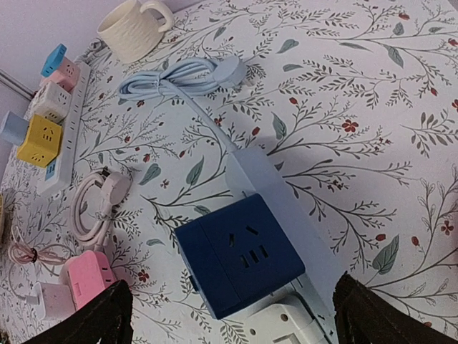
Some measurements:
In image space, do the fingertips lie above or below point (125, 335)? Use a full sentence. The fingertips appear above point (125, 335) in the frame.
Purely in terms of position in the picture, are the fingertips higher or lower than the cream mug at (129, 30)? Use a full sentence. The fingertips are lower in the picture.
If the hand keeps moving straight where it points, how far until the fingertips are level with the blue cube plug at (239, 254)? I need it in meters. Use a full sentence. The fingertips would draw level with the blue cube plug at (239, 254) after a forward move of 0.036m.
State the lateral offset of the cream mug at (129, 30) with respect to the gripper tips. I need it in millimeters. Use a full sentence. Compared with the fingertips, the cream mug at (129, 30) sits off to the side by 161mm to the left.
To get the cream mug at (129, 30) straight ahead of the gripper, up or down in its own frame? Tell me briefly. Move up.
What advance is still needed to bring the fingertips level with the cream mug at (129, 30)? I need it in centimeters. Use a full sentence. Counting only the direction the gripper points, the cream mug at (129, 30) is ahead of the jaw tips by 32.9cm.
